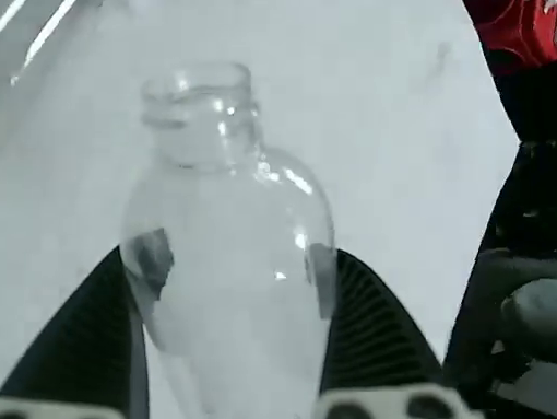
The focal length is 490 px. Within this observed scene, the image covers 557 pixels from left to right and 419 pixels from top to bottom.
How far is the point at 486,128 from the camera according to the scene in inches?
18.98

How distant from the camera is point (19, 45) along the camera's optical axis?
19.9cm

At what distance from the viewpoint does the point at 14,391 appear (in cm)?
6.1

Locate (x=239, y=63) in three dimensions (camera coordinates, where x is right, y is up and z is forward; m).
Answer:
(-0.022, 0.082, 0.275)

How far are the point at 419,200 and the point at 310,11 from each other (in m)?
0.19

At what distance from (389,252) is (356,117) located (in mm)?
112

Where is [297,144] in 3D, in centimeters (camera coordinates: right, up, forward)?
(1.2, 4.1, 31.3)

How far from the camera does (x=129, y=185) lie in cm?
20.2

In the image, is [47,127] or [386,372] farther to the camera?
[47,127]

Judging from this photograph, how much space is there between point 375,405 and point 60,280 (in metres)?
0.20

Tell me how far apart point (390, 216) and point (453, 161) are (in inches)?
4.03

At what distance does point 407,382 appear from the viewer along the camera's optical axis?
0.07 m

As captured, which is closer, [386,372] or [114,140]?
[386,372]

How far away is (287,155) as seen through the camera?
30.9cm

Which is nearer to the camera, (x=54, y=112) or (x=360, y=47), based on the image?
(x=54, y=112)

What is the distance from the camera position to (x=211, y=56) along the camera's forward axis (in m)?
0.26

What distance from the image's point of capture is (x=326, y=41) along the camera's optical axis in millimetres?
319
